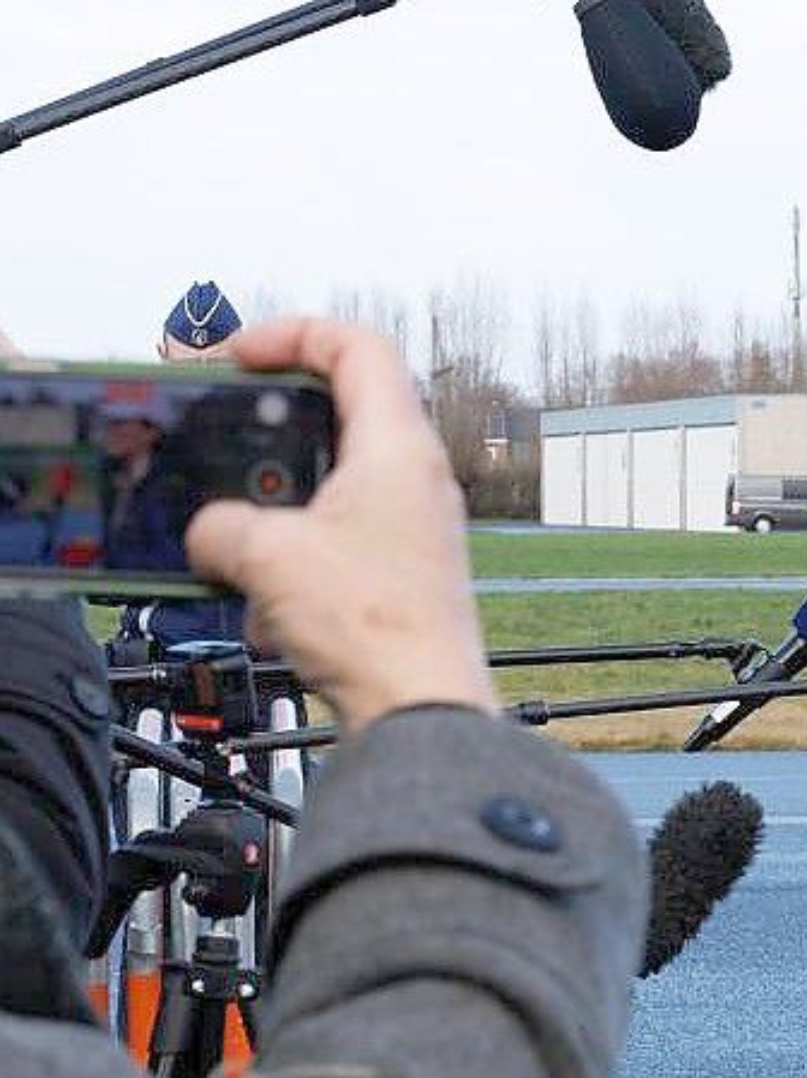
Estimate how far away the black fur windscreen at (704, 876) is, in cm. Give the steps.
Edge pixels: (763, 814), (637, 973)
Physical size ≈ 24.0 cm
Size in pixels = sqrt((763 - 637)^2 + (973 - 814)^2) = 203 px
Focal length ≈ 2990 px
Depth = focal length * physical size / size in pixels = 2990 * 24.0 / 203 = 353.5 cm
